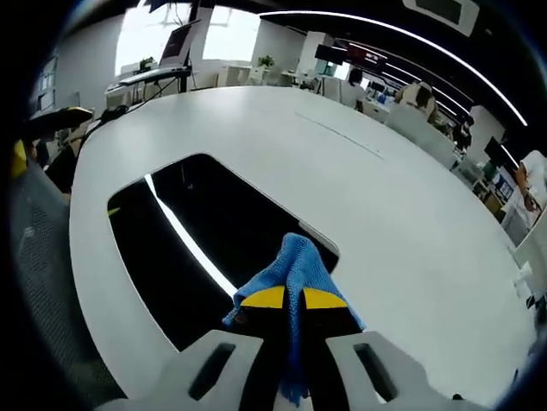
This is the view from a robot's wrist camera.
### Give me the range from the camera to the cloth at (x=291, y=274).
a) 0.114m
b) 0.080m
a

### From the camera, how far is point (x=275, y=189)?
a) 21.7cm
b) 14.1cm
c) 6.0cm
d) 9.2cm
a

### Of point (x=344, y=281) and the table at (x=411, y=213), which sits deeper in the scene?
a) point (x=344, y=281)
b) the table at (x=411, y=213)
b

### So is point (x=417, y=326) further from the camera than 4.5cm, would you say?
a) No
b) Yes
b

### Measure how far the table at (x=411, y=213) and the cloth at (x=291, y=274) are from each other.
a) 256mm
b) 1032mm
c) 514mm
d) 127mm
a

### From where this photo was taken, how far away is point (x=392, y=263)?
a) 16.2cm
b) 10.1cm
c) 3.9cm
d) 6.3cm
a

